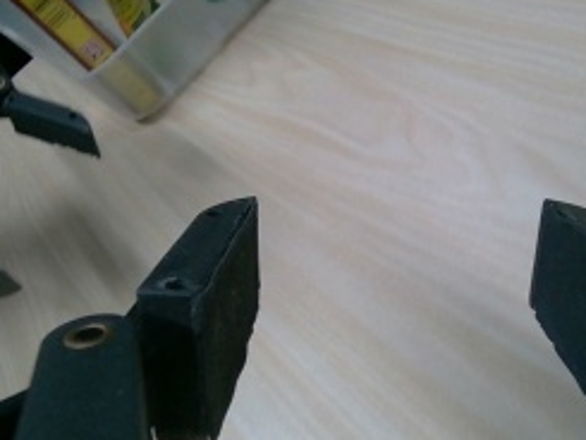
Let me know the depth of the spot at (108, 300). Report lengths in cm. Leave out the unit.
27.5
Okay, the spot at (544, 80) versus the spot at (297, 139): which one's closer to the camera?
spot at (544, 80)
Depth estimate for the spot at (288, 300), please. Report lengths in cm. Leave out the unit.
21.5
How much distance separates the camera from the spot at (469, 273), in cm? Leave out the unit.
17.8
In this image, is the spot at (266, 280) over 50 cm away from the camera? Answer yes or no.
No.
Between the spot at (266, 280) and the spot at (288, 300), how far is it, in cm? Leave out the unit.
1.6
distance from camera to the spot at (89, 285), in cm? Leave out the unit.
29.1
